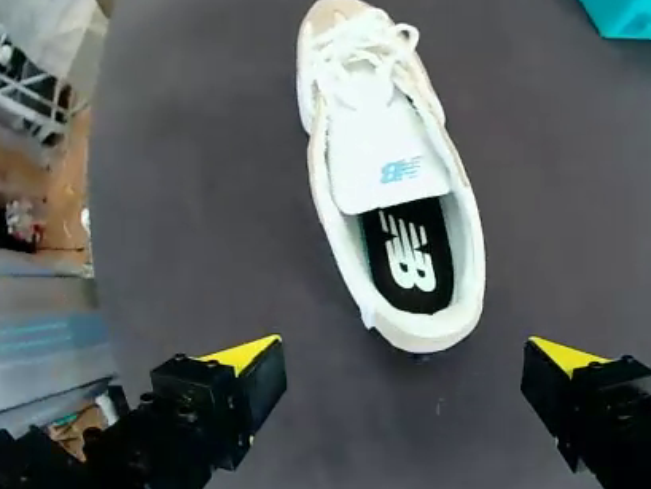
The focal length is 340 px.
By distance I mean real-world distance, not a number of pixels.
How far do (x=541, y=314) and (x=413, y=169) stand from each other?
181mm

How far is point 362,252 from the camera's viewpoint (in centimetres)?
19.0

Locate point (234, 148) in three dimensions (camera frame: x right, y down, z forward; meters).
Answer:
(-0.089, -0.087, 0.301)

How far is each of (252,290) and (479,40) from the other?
318mm

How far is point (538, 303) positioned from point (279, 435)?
264 mm

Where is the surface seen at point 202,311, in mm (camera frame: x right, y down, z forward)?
(-118, 63, 300)

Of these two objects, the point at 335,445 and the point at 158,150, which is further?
the point at 158,150

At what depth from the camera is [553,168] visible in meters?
0.24

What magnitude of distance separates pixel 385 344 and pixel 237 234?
15.8 cm

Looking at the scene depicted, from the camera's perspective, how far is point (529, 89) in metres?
0.24

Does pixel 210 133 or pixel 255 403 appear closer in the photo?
pixel 255 403

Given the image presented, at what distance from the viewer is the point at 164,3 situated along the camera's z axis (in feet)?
1.14

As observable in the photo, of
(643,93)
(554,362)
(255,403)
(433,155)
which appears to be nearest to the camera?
(554,362)

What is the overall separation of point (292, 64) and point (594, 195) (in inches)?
12.39

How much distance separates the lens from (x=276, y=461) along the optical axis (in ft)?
0.92

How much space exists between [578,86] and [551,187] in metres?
0.12

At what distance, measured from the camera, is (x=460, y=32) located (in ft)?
0.85

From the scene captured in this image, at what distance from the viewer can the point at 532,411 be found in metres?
0.23

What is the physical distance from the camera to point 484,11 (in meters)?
0.26

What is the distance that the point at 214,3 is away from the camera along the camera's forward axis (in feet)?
1.06

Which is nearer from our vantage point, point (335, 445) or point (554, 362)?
point (554, 362)

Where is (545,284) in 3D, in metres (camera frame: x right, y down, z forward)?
(0.181, 0.037, 0.236)

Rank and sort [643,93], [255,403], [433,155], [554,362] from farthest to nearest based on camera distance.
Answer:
[643,93] → [433,155] → [255,403] → [554,362]
